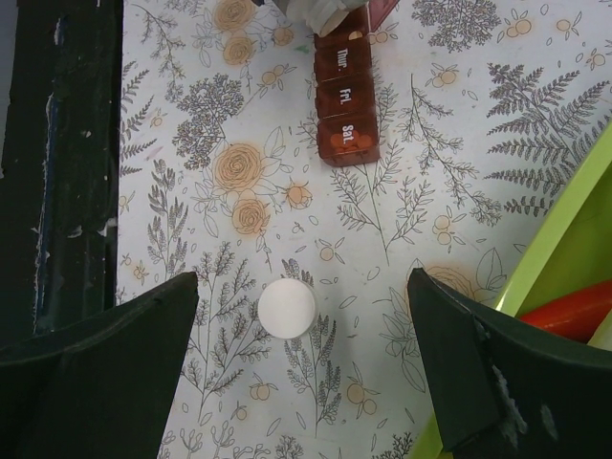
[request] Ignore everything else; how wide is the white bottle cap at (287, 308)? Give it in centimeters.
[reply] 3.9 cm
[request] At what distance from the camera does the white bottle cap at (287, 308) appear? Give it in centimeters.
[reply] 23.9 cm
